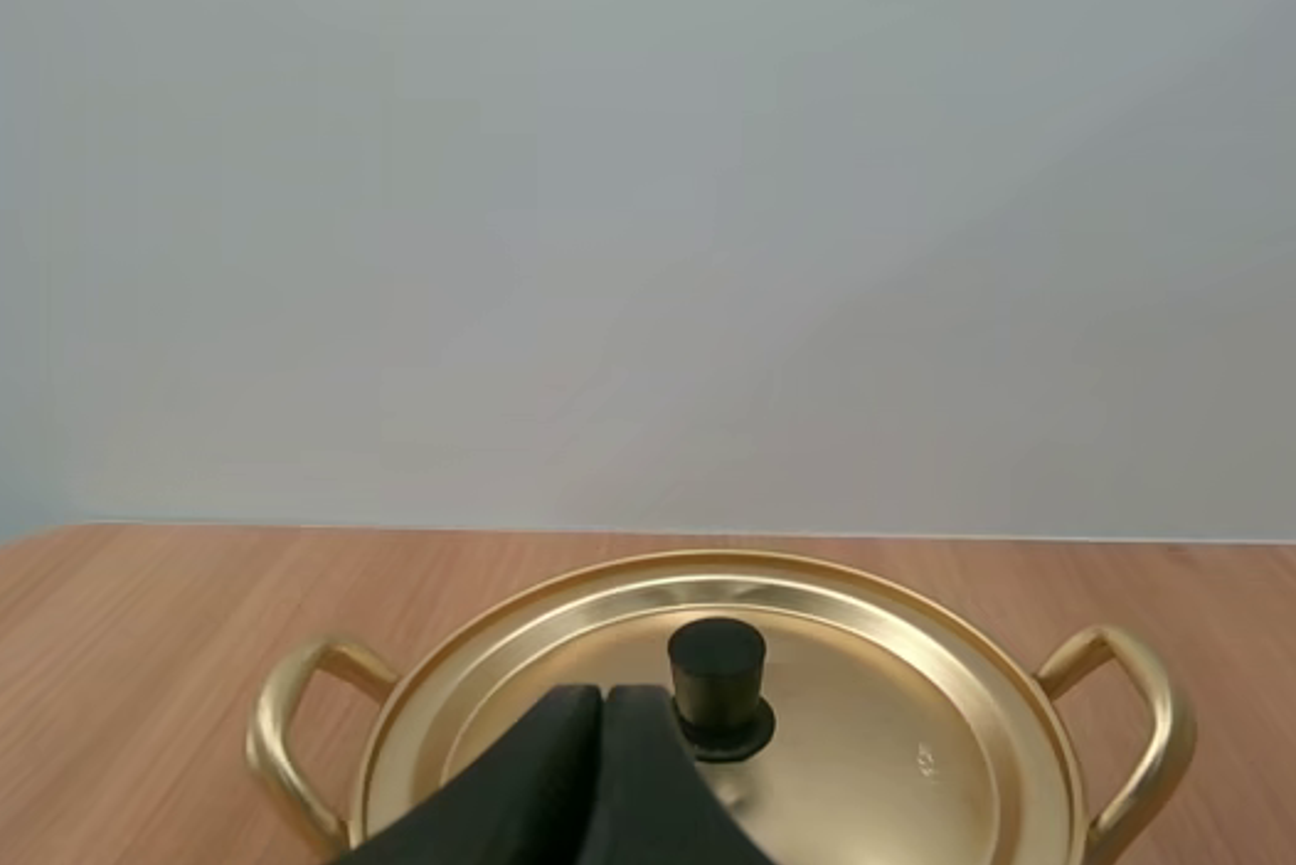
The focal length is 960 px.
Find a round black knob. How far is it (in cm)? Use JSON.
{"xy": [713, 651], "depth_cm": 21.9}
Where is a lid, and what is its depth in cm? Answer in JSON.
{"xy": [895, 762], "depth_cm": 22.5}
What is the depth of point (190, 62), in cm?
35.4
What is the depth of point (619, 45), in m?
0.35
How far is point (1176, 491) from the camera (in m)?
0.43
